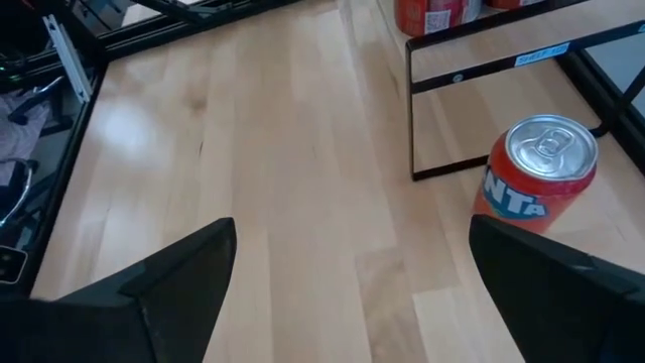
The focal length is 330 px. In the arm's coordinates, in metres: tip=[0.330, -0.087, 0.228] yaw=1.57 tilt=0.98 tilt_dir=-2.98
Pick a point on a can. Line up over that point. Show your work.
Can: at (540, 167)
Where the gripper would land: (392, 342)
Gap right in the image ~ 0.115 m
Gap up in the image ~ 0.084 m
Image right, in the arm's axes = (cos(yaw), sin(yaw)) = (cos(1.57), sin(1.57)) = (0.001, 1.000)
Image up, in the arm's axes = (-sin(yaw), cos(yaw)) = (-1.000, 0.001)
Move = gap right * image right + gap up * image up = 0.115 * (0.001, 1.000) + 0.084 * (-1.000, 0.001) = (-0.084, 0.115) m
Goal = tip + move = (0.330, -0.087) + (-0.084, 0.115) = (0.246, 0.028) m
Distance to move = sqrt((-0.084)**2 + 0.115**2) = 0.142 m
Lined up already (within 0.02 m)? 0.142 >= 0.02, so no
